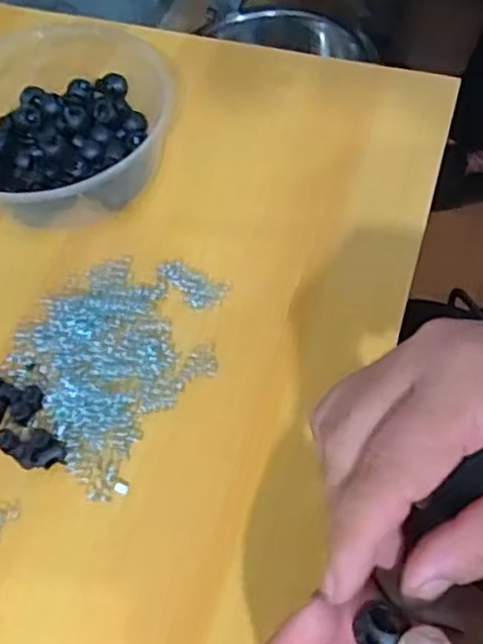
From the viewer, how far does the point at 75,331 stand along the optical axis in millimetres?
377

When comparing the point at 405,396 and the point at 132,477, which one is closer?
the point at 405,396

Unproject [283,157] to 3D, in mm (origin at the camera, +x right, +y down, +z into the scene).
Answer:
(27, -104, 438)

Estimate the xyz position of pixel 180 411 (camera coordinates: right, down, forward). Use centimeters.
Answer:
(-3.0, 4.4, 35.7)

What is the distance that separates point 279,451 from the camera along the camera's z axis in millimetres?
342

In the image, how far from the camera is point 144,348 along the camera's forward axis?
0.373 m

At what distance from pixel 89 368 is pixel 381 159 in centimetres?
22.2

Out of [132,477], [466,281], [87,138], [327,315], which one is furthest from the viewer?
[466,281]

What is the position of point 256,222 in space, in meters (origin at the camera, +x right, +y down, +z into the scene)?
(0.009, -0.060, 0.415)

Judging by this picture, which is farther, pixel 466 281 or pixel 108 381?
pixel 466 281

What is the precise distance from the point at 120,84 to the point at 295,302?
188 millimetres

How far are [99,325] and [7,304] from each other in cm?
6.2

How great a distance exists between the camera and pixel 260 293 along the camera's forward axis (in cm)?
38.9

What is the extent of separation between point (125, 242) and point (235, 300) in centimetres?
7.8

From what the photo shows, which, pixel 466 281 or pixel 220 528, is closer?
pixel 220 528

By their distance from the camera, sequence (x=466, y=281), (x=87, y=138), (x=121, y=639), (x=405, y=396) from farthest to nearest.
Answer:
(x=466, y=281)
(x=87, y=138)
(x=121, y=639)
(x=405, y=396)

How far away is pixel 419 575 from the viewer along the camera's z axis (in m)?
0.220

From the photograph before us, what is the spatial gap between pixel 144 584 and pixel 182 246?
0.184 meters

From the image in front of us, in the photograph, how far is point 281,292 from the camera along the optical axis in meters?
0.388

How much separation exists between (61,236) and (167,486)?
167mm

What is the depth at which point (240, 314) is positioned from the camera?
1.251 feet

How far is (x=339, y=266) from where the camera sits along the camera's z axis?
398 mm

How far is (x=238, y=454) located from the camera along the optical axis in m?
0.342
